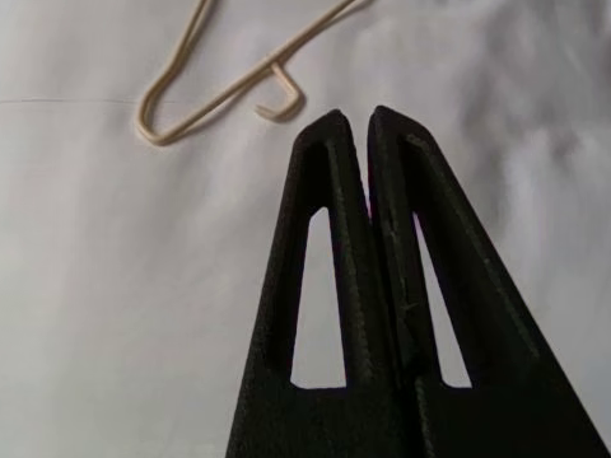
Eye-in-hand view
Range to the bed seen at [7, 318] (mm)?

302 millimetres

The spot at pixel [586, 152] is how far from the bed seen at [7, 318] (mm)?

244 millimetres

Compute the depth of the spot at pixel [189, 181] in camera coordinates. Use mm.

336 millimetres

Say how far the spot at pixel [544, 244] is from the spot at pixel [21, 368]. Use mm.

205 millimetres

